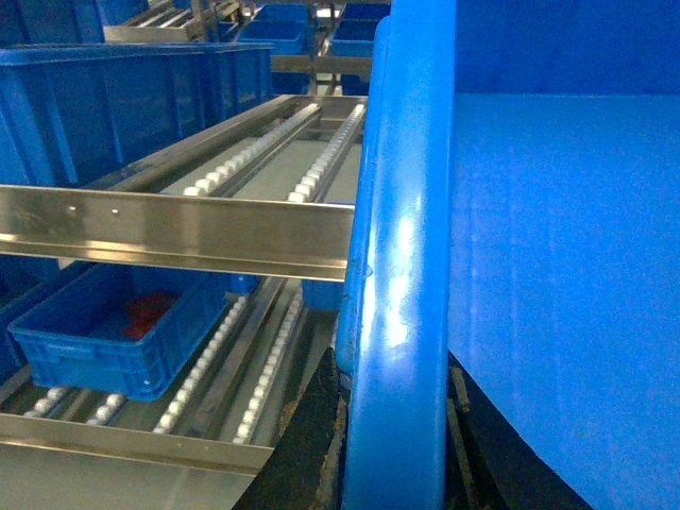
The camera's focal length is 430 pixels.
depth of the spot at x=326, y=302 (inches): 46.1
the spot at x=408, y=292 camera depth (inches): 3.0
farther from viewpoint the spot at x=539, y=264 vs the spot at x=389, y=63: spot at x=539, y=264
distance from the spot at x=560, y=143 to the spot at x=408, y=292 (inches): 9.5
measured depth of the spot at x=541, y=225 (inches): 9.8
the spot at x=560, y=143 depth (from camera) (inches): 10.5
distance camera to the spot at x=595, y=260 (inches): 9.6
